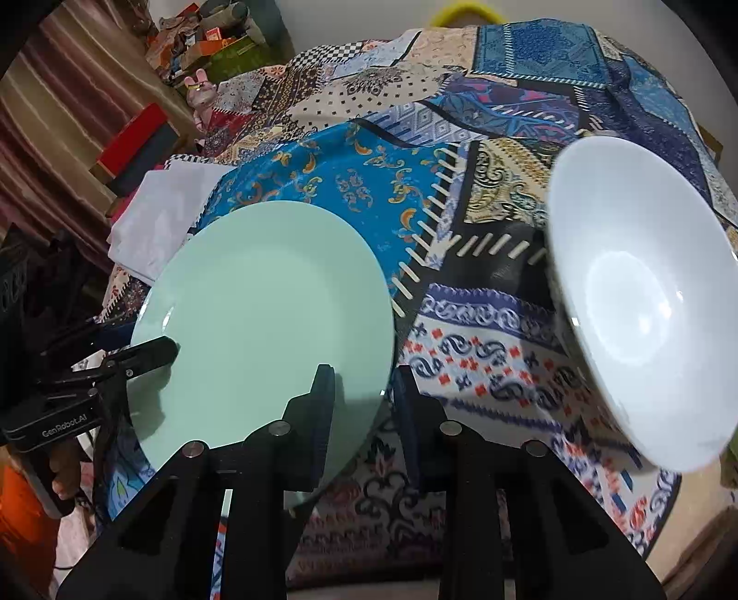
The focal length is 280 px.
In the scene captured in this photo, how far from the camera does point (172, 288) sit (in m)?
0.175

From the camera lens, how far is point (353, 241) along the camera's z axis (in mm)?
143

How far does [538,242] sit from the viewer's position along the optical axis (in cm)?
11.9

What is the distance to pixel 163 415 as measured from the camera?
0.141 metres

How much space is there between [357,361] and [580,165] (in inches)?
5.07

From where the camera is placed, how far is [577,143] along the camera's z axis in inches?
3.08

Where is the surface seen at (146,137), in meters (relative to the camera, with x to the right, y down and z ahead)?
(-0.665, -0.526, 0.578)

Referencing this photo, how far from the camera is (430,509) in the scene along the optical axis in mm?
85

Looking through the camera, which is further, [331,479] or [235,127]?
[235,127]

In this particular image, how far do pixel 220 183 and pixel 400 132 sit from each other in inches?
7.69

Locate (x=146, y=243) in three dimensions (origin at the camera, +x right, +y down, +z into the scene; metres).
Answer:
(-0.458, -0.136, 0.474)

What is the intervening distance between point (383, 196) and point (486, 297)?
0.093 m

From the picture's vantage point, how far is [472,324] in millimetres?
120

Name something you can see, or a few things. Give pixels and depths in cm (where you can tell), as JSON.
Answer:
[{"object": "pale green plate", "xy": [267, 314], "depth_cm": 15.1}, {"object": "folded white cloth", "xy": [157, 217], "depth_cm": 48.0}, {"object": "white bowl", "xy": [645, 300]}]

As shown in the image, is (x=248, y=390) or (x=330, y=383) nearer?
(x=330, y=383)

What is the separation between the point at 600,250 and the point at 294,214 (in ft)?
0.554

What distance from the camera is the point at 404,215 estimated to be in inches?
6.37
